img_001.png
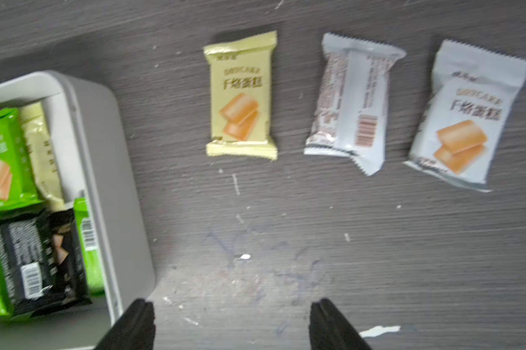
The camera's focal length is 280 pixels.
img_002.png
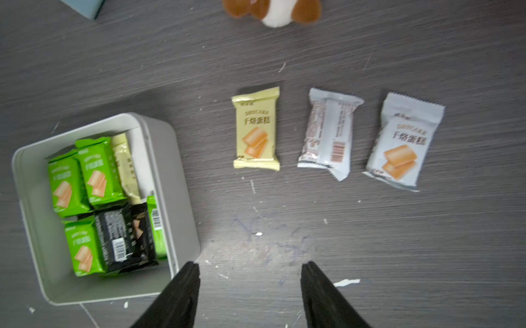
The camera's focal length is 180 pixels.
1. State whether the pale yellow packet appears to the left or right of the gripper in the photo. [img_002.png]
left
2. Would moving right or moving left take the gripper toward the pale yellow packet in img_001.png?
left
